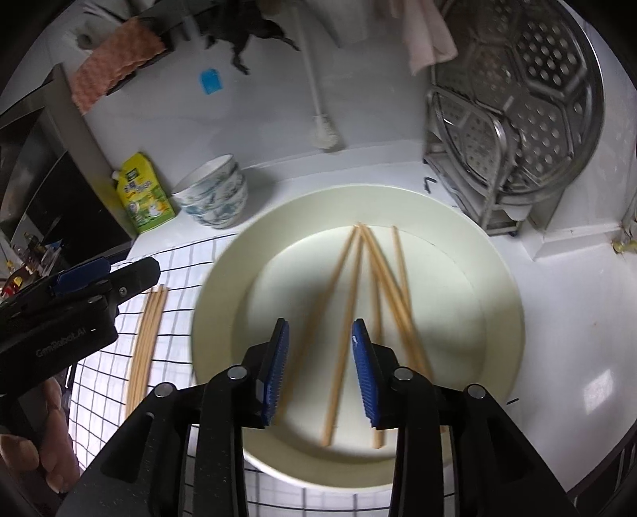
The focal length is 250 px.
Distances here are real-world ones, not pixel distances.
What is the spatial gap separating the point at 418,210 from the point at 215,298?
23.6 centimetres

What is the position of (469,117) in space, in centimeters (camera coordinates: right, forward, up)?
(19.9, 23.3, 20.4)

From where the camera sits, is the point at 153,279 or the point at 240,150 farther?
the point at 240,150

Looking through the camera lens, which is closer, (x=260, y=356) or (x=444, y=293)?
(x=260, y=356)

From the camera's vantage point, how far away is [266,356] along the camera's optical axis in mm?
86

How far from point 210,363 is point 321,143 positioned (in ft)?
1.231

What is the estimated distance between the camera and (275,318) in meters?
0.250

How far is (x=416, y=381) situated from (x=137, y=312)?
42.4cm

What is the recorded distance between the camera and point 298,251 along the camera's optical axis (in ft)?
0.975

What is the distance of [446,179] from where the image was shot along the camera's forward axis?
0.339 metres

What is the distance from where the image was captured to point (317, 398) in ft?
0.637

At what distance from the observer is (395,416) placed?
0.207 feet

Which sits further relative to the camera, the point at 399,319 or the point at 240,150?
the point at 240,150

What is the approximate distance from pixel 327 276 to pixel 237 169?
0.230 meters

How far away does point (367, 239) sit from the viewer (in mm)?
284

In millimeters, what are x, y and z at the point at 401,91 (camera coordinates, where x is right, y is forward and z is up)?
(140, 318, 306)

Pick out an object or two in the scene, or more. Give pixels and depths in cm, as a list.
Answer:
- plate (498, 278): 18.0 cm

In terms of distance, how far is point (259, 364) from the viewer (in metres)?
0.083
